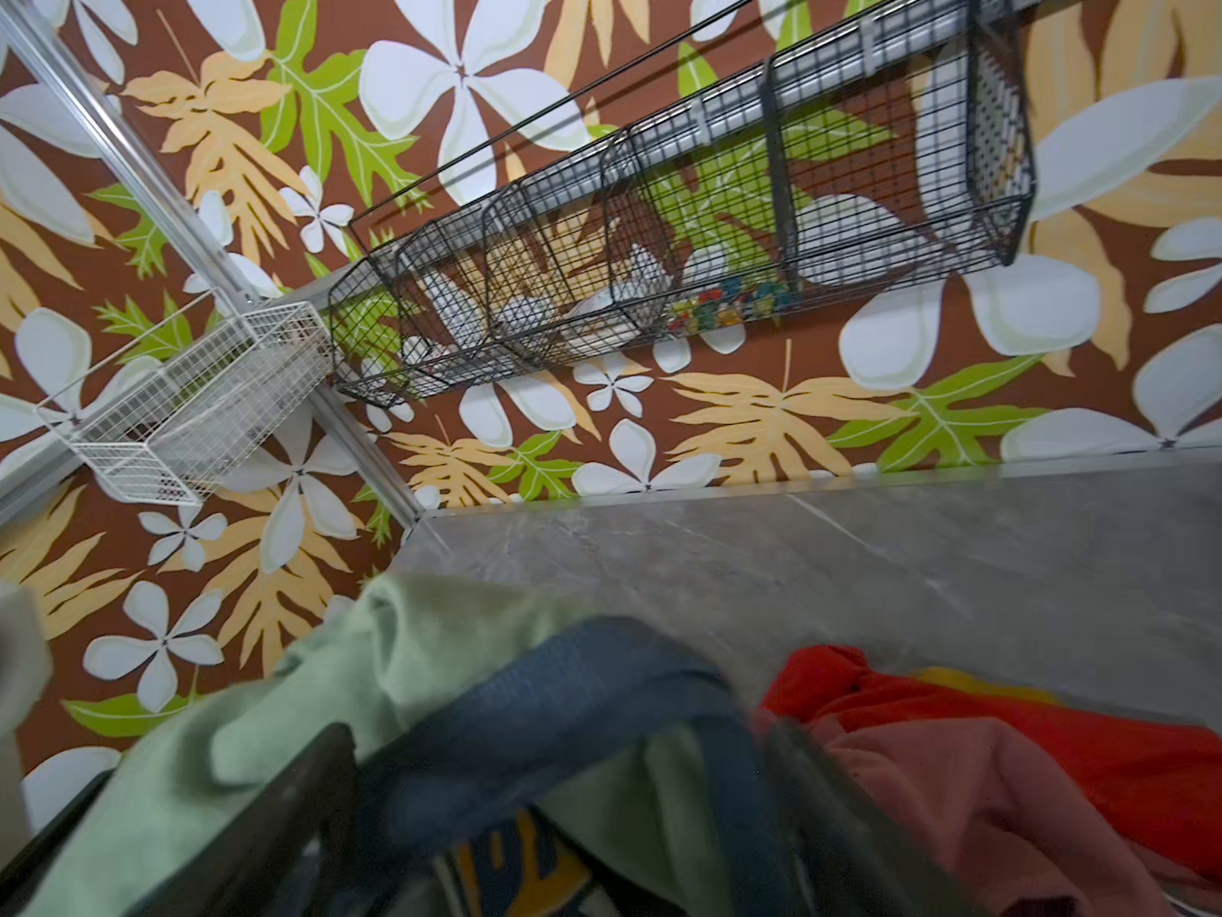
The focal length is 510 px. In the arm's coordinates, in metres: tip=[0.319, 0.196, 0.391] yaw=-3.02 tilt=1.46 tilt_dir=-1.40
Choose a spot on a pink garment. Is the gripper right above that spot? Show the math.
Pink garment: pixel (974, 802)
Going straight down, the gripper lands: below the image
Offset right in the image ~ 0.108 m
Offset up in the image ~ 0.064 m
Image right, in the arm's axes = (cos(yaw), sin(yaw)) = (cos(-3.02), sin(-3.02)) = (-0.993, -0.121)
Image up, in the arm's axes = (-sin(yaw), cos(yaw)) = (0.121, -0.993)
Move = offset right * image right + offset up * image up = 0.108 * (-0.993, -0.121) + 0.064 * (0.121, -0.993) = (-0.099, -0.077) m
Target = tip + move = (0.319, 0.196) + (-0.099, -0.077) = (0.220, 0.119) m
Length of the move = sqrt((-0.099)**2 + (-0.077)**2) = 0.125 m
Lined up (within 0.02 m)? 0.125 >= 0.02, so no
